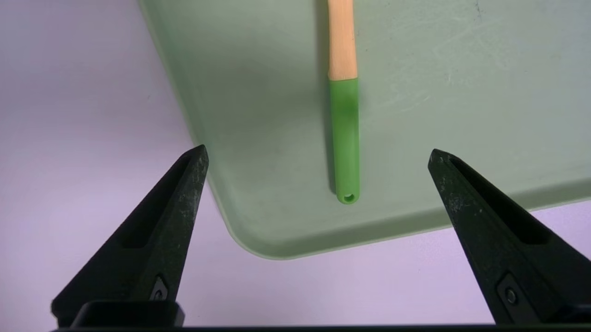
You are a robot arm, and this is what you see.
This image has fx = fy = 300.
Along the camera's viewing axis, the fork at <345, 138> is 16.0 centimetres out.
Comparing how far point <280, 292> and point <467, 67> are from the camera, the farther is point <280, 292>.
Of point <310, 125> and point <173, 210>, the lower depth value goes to point <173, 210>.
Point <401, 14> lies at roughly 14.8 centimetres from the camera.
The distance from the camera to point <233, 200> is 18.7 centimetres.
